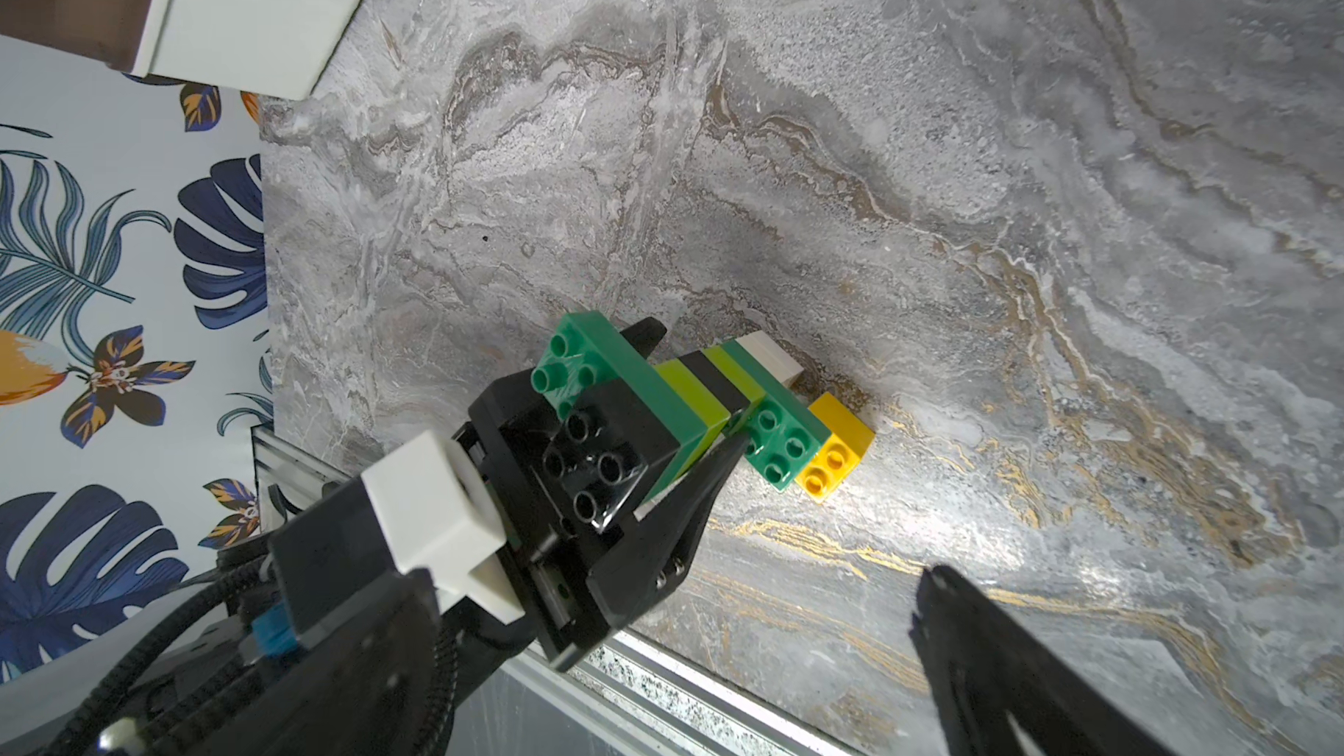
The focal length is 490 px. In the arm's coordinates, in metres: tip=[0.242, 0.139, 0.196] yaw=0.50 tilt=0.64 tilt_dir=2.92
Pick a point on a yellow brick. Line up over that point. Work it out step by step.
Yellow brick: pixel (850, 437)
Spot straight below the gripper: (862, 402)
Offset right in the image ≈ 0.000 m
Offset up in the image ≈ -0.010 m
Image right, in the arm's axes = (cos(yaw), sin(yaw)) = (cos(0.50), sin(0.50)) = (0.878, 0.479)
Image up, in the arm's axes = (-sin(yaw), cos(yaw)) = (-0.479, 0.878)
Move = offset right × image right + offset up × image up = 0.000 × (0.878, 0.479) + (-0.010) × (-0.479, 0.878) = (0.005, -0.009) m
Goal = tip + move = (0.242, 0.139) + (0.005, -0.009) = (0.247, 0.130) m
Length of the move = √(0.005² + (-0.009)²) = 0.010 m
Already lined up (within 0.02 m)? 0.010 < 0.02, so yes
